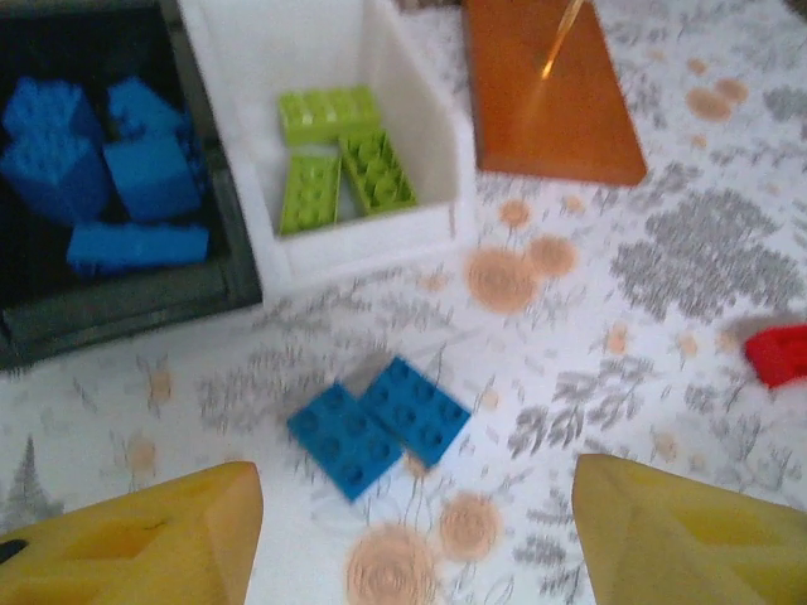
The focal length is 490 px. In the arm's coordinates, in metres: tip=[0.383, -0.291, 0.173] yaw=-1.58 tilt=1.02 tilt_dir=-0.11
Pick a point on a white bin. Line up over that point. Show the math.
White bin: pixel (261, 49)
Spot straight below the gripper: (364, 555)
Error right in the image ≈ -0.082 m
Error up in the image ≈ 0.281 m
Image right, in the arm's axes = (cos(yaw), sin(yaw)) = (cos(-1.58), sin(-1.58)) = (-0.009, -1.000)
Image up, in the arm's axes = (-sin(yaw), cos(yaw)) = (1.000, -0.009)
Move = error right × image right + error up × image up = -0.082 × (-0.009, -1.000) + 0.281 × (1.000, -0.009) = (0.282, 0.079) m
Goal = tip + move = (0.383, -0.291) + (0.282, 0.079) = (0.665, -0.212) m
Distance to move = √(0.282² + 0.079²) = 0.293 m
Lined up before the move (within 0.02 m)? 0.293 ≥ 0.02, so no
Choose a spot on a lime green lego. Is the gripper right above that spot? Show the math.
Lime green lego: pixel (315, 116)
Spot straight below the gripper: (364, 555)
Error right in the image ≈ -0.044 m
Error up in the image ≈ 0.247 m
Image right, in the arm's axes = (cos(yaw), sin(yaw)) = (cos(-1.58), sin(-1.58)) = (-0.009, -1.000)
Image up, in the arm's axes = (-sin(yaw), cos(yaw)) = (1.000, -0.009)
Move = error right × image right + error up × image up = -0.044 × (-0.009, -1.000) + 0.247 × (1.000, -0.009) = (0.247, 0.042) m
Goal = tip + move = (0.383, -0.291) + (0.247, 0.042) = (0.630, -0.249) m
Distance to move = √(0.247² + 0.042²) = 0.251 m
Lined up (within 0.02 m)? 0.251 ≥ 0.02, so no
